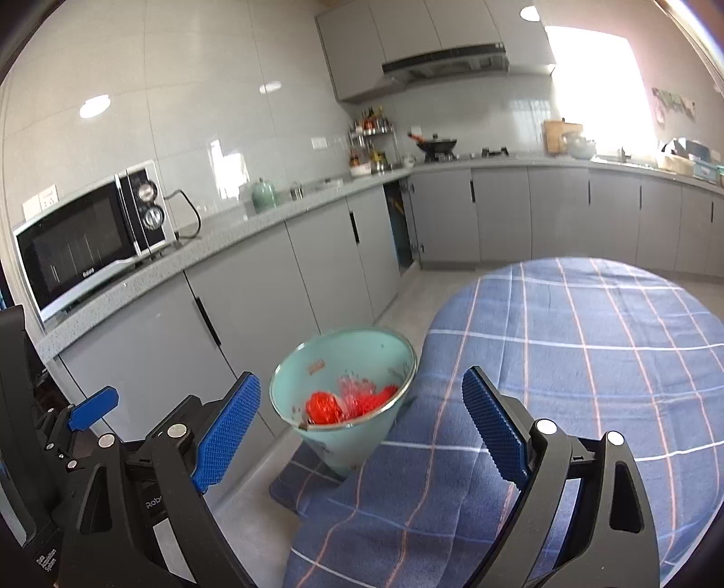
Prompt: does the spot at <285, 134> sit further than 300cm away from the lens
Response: no

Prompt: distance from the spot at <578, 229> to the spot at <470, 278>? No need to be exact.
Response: A string stretched from the spot at <578, 229> to the spot at <470, 278> would measure 87cm.

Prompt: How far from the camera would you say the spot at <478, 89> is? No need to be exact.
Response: The photo places the spot at <478, 89> at a depth of 164cm.

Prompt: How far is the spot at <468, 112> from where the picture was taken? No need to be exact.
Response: The camera is separated from the spot at <468, 112> by 179cm.

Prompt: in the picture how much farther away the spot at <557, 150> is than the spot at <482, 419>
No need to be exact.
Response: The range offset of the spot at <557, 150> beyond the spot at <482, 419> is 141cm.

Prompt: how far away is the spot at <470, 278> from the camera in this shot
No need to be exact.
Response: Along the camera's viewing axis, the spot at <470, 278> is 183cm out.

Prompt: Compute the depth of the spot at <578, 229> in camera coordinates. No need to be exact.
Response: The distance from the camera to the spot at <578, 229> comes out to 136cm.

